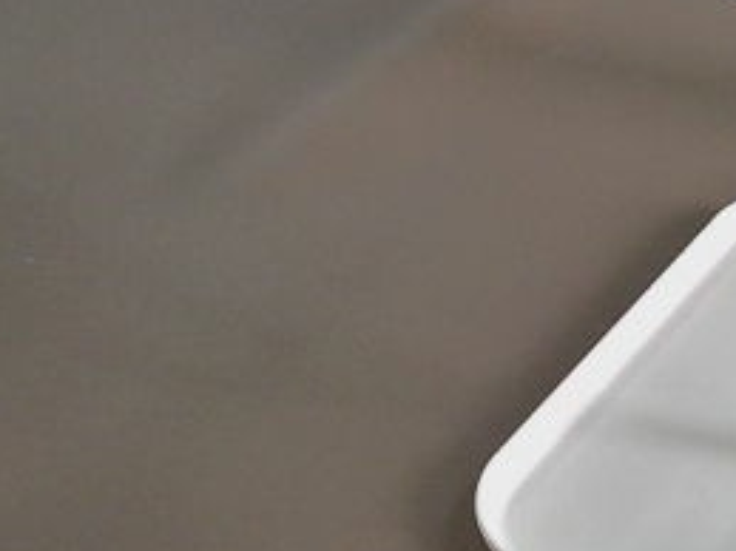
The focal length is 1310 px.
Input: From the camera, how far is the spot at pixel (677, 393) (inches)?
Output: 19.0 inches or so.
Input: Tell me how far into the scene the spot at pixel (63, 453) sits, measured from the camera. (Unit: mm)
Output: Roughly 505 millimeters from the viewpoint.
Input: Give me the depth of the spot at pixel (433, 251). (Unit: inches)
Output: About 22.1 inches.
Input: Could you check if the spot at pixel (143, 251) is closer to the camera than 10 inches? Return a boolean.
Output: False
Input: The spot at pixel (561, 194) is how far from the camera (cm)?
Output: I'd estimate 57.7 centimeters.
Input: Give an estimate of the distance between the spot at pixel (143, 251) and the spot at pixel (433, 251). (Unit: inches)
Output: Close to 4.9 inches.
